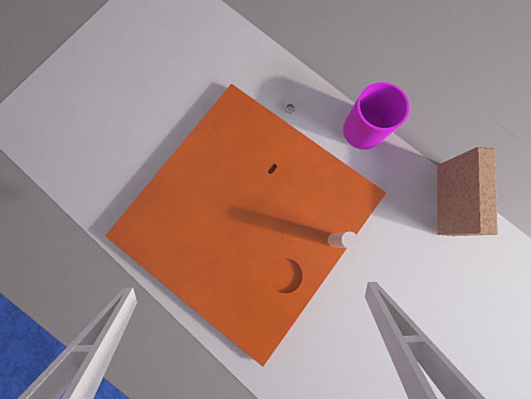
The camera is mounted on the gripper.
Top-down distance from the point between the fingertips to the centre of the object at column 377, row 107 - 17 centimetres
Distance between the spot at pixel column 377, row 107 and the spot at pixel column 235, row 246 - 19 centimetres
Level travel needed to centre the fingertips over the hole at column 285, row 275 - 2 centimetres
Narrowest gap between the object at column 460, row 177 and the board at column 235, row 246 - 5 centimetres
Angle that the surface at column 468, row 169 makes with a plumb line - 0°
